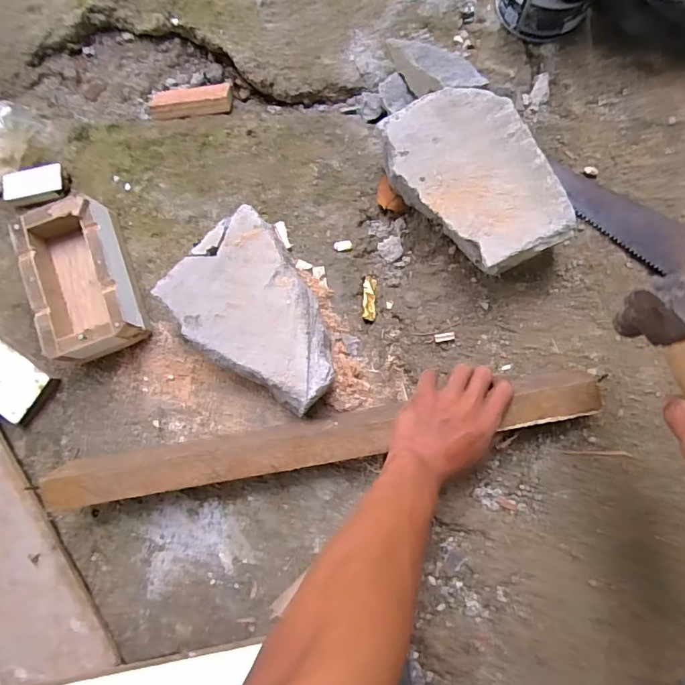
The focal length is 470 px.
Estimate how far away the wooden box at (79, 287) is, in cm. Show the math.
Edge pixels: (53, 201), (102, 357)
Real size ≈ 18.8 cm
Apparent size = √((102 - 53)² + (357 - 201)²) = 164 px
Distance from the camera = focal length · real size / apparent size = 470 · 18.8 / 164 = 53.9 cm
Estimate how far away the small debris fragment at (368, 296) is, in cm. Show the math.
Edge pixels: (369, 276), (369, 323)
Real size ≈ 5.5 cm
Apparent size = 323 - 276 = 47 px
Distance from the camera = focal length · real size / apparent size = 470 · 5.5 / 47 = 55.0 cm
